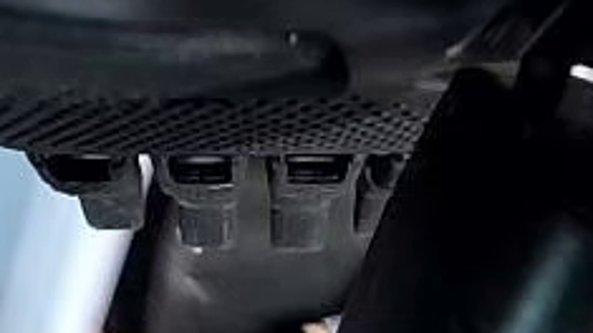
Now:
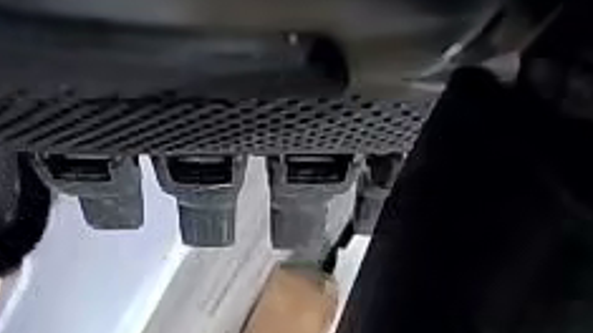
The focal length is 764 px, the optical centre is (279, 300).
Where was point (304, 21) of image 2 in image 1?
on the gripper
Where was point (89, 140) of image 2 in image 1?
on the gripper
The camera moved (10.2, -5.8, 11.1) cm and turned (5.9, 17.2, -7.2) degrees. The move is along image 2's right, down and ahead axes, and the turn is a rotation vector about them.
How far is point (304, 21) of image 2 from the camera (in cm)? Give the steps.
In image 1: it moves with the camera, so can't triangulate
Depth ≈ 5.5 cm
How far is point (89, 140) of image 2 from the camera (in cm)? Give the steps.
In image 1: it moves with the camera, so can't triangulate
Depth ≈ 9.7 cm
